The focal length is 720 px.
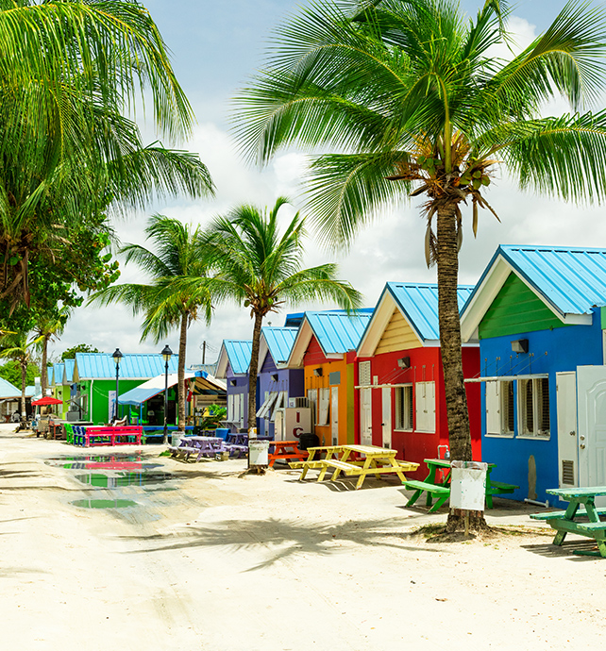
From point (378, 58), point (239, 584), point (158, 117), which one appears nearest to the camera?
point (158, 117)

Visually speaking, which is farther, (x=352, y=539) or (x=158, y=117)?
(x=352, y=539)

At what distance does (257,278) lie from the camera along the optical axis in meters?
20.5

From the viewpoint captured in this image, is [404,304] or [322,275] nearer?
[404,304]

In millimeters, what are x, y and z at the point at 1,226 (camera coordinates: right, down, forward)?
(-5508, -1801, 13234)

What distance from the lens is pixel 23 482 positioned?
658 inches

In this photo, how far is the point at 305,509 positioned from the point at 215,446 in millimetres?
11213

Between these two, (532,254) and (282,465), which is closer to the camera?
(532,254)

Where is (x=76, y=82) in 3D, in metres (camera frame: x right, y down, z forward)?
(-2.12, -2.28, 6.81)

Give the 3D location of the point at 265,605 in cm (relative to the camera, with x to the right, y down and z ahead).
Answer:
(-33, 250, 647)

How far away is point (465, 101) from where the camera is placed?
9516mm

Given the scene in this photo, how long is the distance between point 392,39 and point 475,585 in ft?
23.6

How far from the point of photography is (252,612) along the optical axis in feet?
20.5

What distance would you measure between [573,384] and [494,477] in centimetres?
357

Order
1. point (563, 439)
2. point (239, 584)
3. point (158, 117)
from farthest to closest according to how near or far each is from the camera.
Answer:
point (563, 439) > point (239, 584) > point (158, 117)

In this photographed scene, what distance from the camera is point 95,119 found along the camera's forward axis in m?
9.07

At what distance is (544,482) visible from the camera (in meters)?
12.2

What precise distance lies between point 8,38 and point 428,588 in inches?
239

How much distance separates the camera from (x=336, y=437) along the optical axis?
2181cm

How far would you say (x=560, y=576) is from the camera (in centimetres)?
728

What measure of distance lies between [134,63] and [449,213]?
16.9ft

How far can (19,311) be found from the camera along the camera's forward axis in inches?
663

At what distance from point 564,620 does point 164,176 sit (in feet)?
32.4
